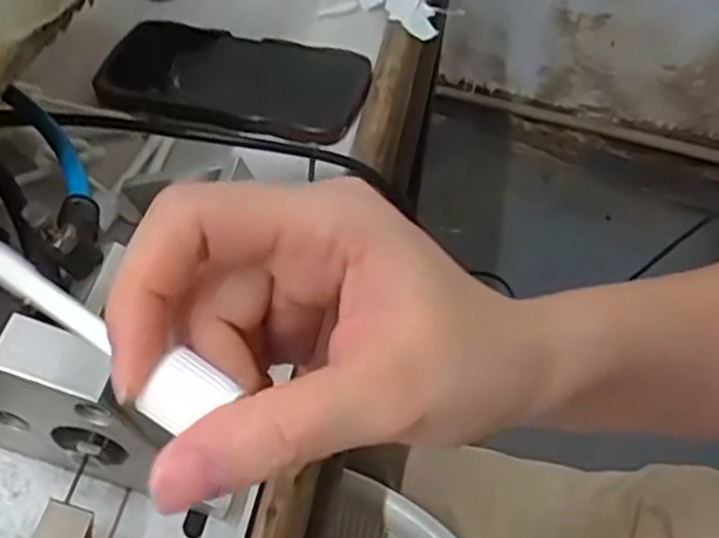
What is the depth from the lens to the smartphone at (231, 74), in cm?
46.4
